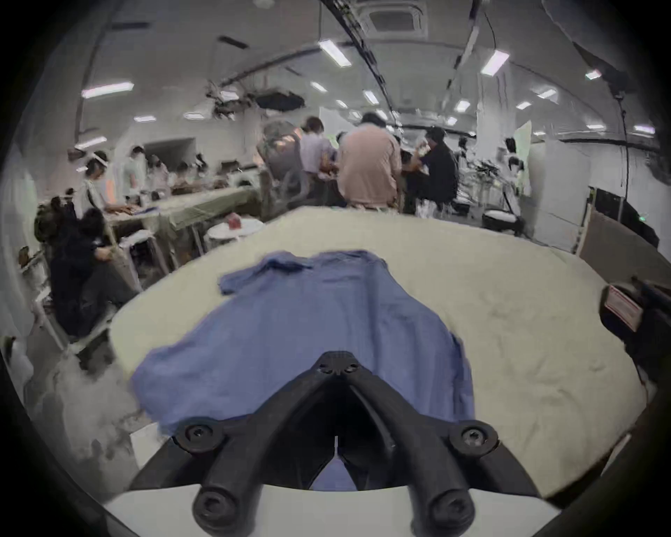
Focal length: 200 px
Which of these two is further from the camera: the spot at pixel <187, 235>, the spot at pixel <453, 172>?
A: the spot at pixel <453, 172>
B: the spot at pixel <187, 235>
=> A: the spot at pixel <453, 172>
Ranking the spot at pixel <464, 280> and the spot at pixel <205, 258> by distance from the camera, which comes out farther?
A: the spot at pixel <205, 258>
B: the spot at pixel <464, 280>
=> A: the spot at pixel <205, 258>
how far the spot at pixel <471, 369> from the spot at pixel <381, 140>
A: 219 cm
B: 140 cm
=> B: 140 cm
